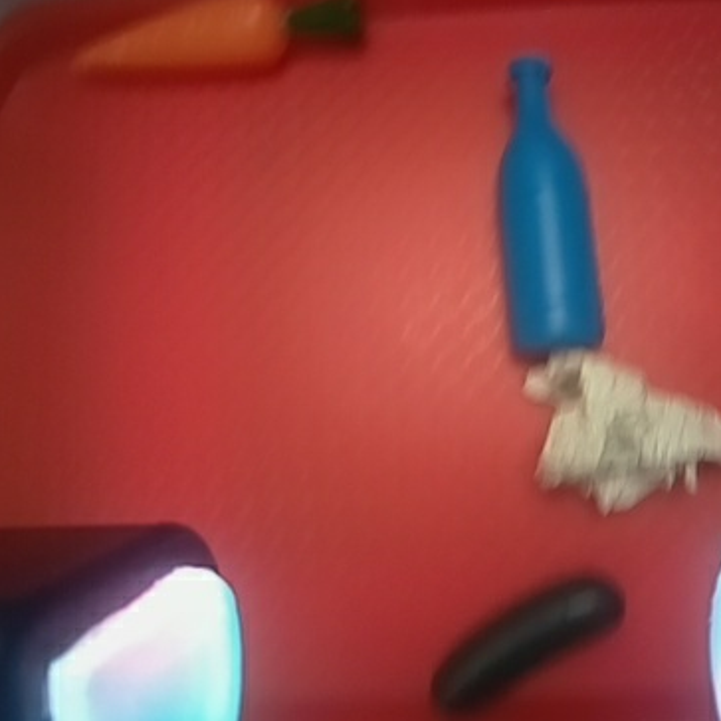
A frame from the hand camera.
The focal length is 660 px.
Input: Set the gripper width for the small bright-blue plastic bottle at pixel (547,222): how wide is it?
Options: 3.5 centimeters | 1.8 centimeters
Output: 3.5 centimeters
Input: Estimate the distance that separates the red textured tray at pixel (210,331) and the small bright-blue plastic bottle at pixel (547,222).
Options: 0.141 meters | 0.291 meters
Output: 0.141 meters
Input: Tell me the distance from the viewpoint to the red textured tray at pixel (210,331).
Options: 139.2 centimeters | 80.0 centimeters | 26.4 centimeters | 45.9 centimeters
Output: 26.4 centimeters
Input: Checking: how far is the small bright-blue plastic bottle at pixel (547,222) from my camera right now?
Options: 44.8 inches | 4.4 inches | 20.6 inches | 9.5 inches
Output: 9.5 inches
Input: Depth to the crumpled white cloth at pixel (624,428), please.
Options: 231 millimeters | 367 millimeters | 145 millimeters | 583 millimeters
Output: 231 millimeters
